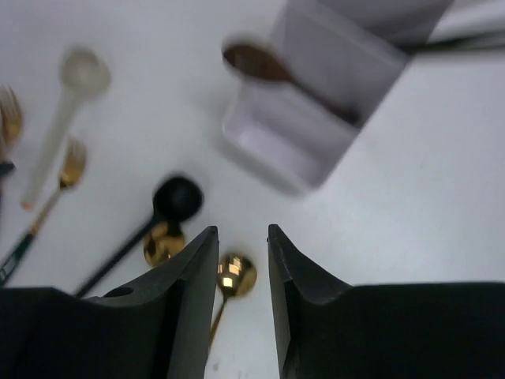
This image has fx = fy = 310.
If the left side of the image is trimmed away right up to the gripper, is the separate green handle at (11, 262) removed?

yes

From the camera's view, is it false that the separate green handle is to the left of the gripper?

no

